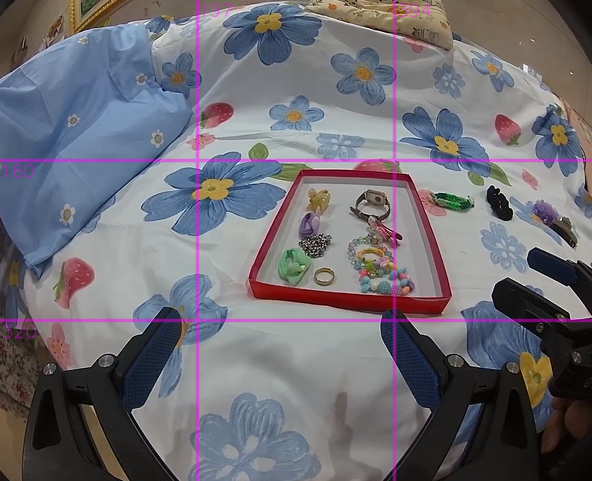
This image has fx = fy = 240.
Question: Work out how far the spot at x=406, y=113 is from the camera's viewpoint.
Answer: roughly 54.8 cm

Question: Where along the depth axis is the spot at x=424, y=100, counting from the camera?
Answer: roughly 52.6 cm

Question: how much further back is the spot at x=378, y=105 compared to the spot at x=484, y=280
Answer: roughly 30.9 cm

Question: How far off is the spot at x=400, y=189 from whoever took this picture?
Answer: roughly 41.7 cm

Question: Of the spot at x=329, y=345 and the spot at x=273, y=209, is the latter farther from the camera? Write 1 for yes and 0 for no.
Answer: 1

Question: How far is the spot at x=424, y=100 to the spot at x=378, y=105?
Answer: roughly 15.0 cm

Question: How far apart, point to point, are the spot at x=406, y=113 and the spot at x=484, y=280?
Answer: roughly 51.3 cm

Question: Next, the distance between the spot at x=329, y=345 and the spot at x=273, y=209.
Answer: roughly 25.6 cm

